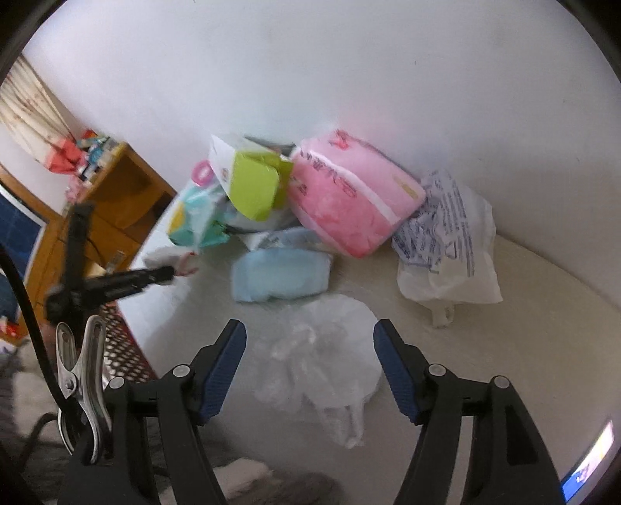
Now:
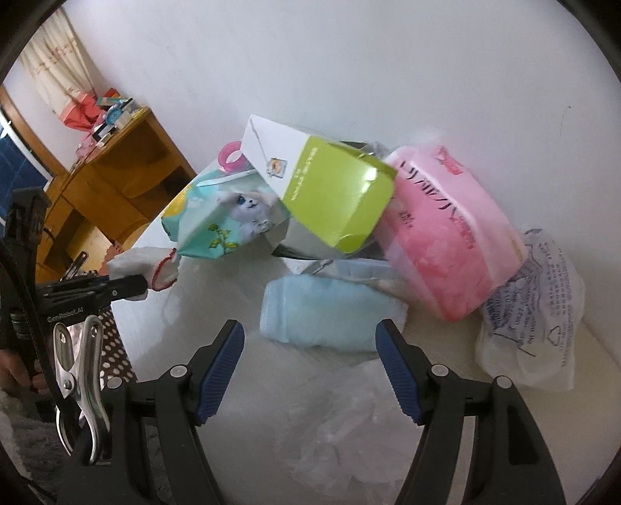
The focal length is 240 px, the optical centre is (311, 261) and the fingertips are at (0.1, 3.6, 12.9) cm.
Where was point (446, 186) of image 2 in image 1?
[334, 159]
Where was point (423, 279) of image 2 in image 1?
[321, 227]
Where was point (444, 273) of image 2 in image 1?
[336, 219]
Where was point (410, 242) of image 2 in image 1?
[305, 203]
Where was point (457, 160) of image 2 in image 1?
[354, 137]
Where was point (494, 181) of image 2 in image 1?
[391, 143]
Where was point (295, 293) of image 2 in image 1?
[253, 264]
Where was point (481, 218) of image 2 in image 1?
[364, 174]
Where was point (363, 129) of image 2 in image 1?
[290, 129]
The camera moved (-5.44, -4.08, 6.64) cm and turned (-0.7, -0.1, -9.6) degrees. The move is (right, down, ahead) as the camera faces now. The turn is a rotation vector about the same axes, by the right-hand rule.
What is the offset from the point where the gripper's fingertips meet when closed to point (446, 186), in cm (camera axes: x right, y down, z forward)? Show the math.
Match in image 1: (334, 159)
Lens distortion: too large to triangulate
Estimated depth ≈ 12.8 cm
Right of the camera ≈ 8.5 cm
Down from the camera ≈ -4.7 cm
From the fingertips = (right, down, depth) − fingertips = (8.5, -4.7, 12.8) − (0.1, 3.6, 12.9) = (8.4, -8.3, -0.1) cm
Between the fingers? no
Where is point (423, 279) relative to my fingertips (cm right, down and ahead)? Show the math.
Match in image 1: (321, 227)
Lens distortion: too large to triangulate
Estimated depth ≈ 12.9 cm
Right of the camera ≈ 6.6 cm
Down from the camera ≈ 1.1 cm
From the fingertips = (right, down, depth) − fingertips = (6.6, 1.1, 12.9) − (0.1, 3.6, 12.9) = (6.5, -2.5, 0.0) cm
Between the fingers? no
